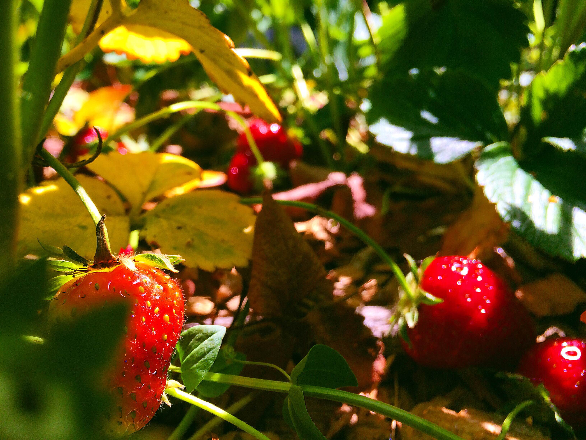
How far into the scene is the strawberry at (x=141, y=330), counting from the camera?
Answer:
about 112 millimetres
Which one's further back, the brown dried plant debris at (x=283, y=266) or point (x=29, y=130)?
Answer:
the brown dried plant debris at (x=283, y=266)
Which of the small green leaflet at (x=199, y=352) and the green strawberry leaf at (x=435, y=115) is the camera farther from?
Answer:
the green strawberry leaf
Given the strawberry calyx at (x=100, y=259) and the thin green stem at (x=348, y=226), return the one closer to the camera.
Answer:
the strawberry calyx
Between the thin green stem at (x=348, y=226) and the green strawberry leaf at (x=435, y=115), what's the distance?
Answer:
about 51 millimetres
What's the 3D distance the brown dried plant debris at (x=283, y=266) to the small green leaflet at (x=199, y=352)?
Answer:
about 37 millimetres
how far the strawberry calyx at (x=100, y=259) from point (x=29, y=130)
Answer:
about 29 millimetres
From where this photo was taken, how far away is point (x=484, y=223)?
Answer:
about 176 millimetres
